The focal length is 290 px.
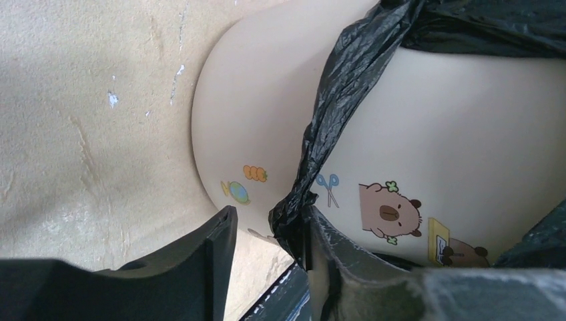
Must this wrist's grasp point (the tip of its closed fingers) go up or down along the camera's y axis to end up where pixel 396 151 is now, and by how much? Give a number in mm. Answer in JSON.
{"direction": "up", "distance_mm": 30}

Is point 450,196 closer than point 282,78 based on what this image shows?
Yes

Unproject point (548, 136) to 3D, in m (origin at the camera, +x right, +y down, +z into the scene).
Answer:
(0.098, -0.010, 0.106)

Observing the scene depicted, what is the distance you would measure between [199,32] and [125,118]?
0.290ft

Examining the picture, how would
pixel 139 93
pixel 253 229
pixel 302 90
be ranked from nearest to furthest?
pixel 302 90, pixel 139 93, pixel 253 229

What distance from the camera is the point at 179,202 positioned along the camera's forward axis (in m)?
0.213

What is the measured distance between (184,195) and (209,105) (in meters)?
0.072

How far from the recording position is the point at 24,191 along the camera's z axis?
0.135 meters

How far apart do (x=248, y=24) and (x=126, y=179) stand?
13.1 cm

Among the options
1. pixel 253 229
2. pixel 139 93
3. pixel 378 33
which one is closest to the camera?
pixel 378 33

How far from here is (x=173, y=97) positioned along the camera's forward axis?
0.658ft

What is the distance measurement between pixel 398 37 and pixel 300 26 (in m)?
0.063

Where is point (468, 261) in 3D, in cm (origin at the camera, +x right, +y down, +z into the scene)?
(7.9, 4.3, 12.3)

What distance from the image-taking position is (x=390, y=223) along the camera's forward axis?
13.6 centimetres

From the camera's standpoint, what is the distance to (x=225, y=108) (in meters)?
0.186

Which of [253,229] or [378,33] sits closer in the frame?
[378,33]

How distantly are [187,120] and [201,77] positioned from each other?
32 mm

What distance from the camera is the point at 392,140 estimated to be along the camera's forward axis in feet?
0.420

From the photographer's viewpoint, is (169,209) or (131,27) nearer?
(131,27)

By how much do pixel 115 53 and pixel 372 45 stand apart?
143 mm

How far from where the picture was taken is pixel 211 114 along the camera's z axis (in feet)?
0.633

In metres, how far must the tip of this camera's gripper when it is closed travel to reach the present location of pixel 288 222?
0.014

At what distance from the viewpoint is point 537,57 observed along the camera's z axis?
108 mm

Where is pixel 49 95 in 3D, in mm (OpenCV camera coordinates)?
(-118, -33, 140)

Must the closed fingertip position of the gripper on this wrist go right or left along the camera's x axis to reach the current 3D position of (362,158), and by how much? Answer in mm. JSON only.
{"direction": "right", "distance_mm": 43}

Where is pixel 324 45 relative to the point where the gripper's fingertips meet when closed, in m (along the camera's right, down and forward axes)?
(0.027, -0.086, 0.000)

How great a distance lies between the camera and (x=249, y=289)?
0.298 metres
